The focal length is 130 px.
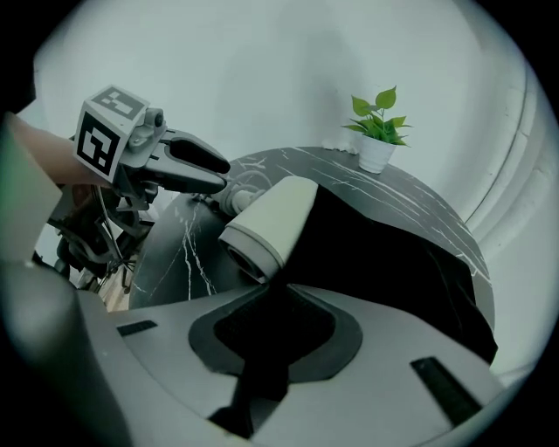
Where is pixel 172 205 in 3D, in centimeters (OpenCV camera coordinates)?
(-24.0, -3.7, 24.6)

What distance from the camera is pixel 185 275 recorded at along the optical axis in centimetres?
14.0

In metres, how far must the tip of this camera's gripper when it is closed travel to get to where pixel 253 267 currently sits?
0.021

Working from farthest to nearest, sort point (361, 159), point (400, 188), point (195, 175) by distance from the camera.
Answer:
1. point (361, 159)
2. point (400, 188)
3. point (195, 175)

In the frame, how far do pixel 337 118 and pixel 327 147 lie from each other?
0.123m

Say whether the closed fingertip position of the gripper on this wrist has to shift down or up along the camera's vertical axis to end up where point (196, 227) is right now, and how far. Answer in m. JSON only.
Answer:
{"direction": "up", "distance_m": 0.044}

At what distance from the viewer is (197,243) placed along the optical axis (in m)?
0.177

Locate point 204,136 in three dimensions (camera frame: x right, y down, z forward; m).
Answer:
(-0.352, -0.401, 0.506)

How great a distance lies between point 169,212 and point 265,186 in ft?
0.711

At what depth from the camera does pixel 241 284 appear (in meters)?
0.137

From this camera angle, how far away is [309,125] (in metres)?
0.445

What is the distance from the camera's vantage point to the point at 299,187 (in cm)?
14.2

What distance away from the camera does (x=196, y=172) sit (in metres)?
0.134

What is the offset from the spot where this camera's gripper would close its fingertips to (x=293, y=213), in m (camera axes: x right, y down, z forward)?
(0.020, -0.061, 0.022)

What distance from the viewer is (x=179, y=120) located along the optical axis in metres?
0.443

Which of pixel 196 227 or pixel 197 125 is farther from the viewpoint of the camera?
pixel 197 125

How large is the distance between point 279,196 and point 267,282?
82 mm

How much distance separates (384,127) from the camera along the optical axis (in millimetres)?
240

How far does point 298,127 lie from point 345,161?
0.787 ft

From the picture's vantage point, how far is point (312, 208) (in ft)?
0.462

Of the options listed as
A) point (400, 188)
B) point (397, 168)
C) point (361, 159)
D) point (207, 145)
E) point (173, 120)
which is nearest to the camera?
point (207, 145)

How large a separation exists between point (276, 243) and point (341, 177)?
289 mm

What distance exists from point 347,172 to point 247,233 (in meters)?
0.339

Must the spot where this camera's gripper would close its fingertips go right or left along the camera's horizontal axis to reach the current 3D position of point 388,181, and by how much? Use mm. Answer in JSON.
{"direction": "right", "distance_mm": 317}

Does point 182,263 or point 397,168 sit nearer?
point 182,263

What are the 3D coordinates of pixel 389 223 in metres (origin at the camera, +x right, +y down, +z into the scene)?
(0.196, 0.002, 0.195)

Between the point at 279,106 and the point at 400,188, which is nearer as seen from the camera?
the point at 400,188
